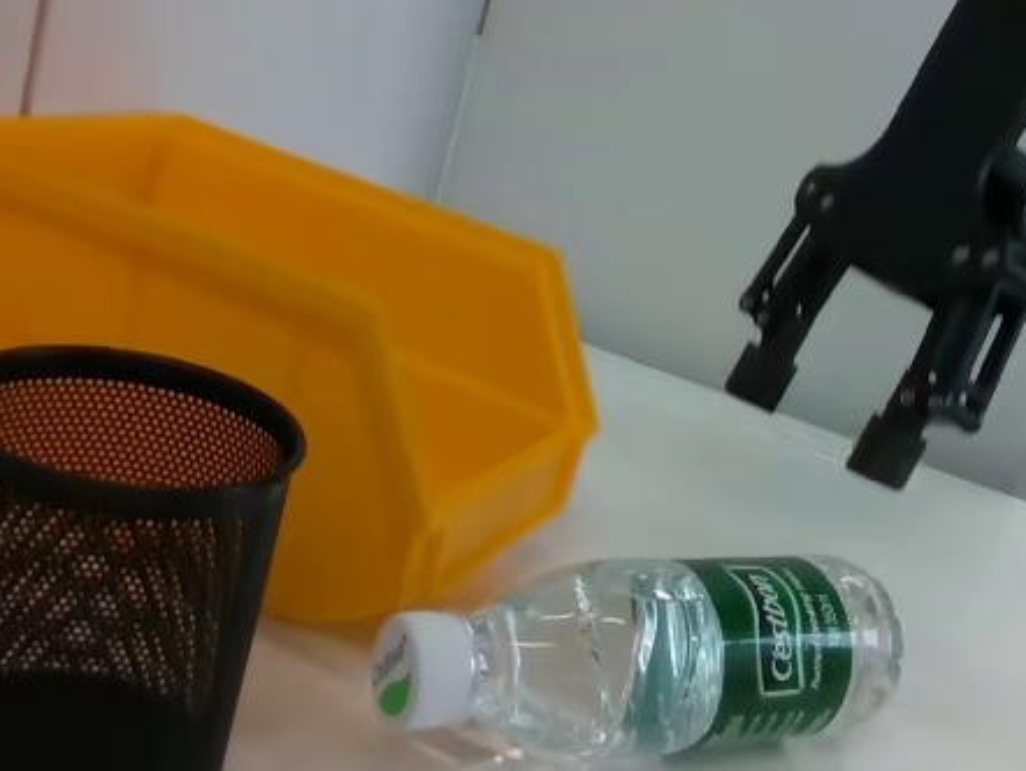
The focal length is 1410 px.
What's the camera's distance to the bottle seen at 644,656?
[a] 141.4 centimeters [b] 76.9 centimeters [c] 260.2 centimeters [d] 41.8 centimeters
d
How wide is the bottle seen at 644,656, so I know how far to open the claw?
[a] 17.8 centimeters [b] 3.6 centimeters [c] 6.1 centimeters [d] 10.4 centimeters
c
